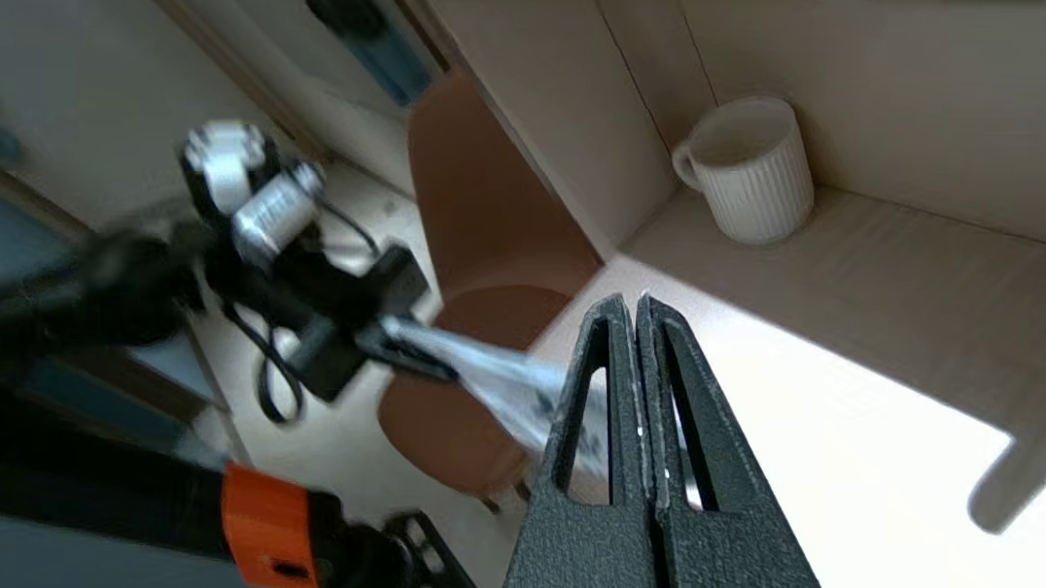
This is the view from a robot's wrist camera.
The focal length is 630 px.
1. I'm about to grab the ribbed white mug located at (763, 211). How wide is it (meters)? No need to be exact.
0.09
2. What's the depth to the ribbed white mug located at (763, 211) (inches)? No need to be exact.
21
